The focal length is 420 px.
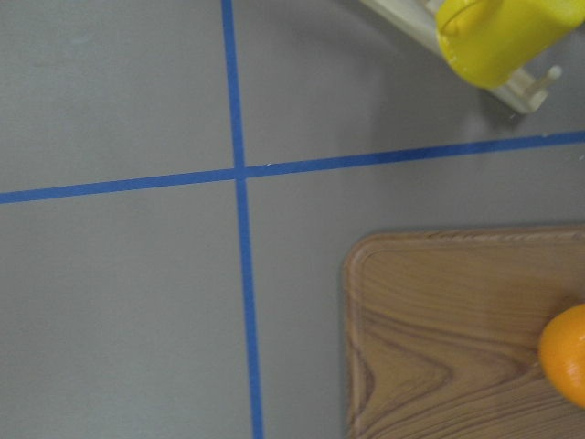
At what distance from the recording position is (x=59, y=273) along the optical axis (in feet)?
1.294

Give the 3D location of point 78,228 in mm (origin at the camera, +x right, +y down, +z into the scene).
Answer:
(-200, 6, 395)

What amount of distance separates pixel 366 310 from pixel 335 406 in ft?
0.297

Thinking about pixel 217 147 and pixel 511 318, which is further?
pixel 217 147

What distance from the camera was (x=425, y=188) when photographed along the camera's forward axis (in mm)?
371

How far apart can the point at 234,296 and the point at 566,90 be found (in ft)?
1.119

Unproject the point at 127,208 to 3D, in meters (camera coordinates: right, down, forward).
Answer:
(-0.152, -0.012, 0.392)

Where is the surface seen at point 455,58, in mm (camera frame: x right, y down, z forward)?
(118, -118, 306)

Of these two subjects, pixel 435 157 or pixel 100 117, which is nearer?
pixel 435 157

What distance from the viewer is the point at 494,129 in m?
0.368

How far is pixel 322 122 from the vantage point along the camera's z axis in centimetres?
38.1

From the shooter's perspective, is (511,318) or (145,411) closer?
(511,318)

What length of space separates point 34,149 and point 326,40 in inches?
11.51

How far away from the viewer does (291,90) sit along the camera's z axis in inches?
15.12

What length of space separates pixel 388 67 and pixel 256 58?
0.119 meters

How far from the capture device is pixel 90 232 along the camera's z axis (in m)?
0.394

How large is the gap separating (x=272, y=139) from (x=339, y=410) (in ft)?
0.805

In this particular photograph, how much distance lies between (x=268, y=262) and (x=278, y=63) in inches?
7.12

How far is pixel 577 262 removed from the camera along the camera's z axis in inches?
13.59

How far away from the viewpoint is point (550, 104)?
365mm

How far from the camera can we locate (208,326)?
38.1 cm
